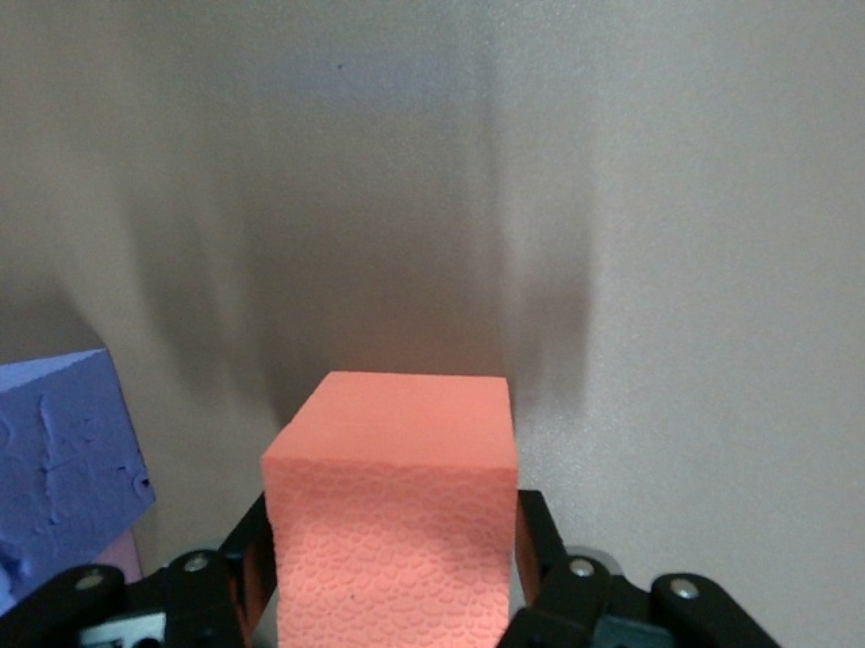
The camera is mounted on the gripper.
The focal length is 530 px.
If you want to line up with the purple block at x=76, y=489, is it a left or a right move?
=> left
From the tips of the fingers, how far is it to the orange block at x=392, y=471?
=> 5.1cm
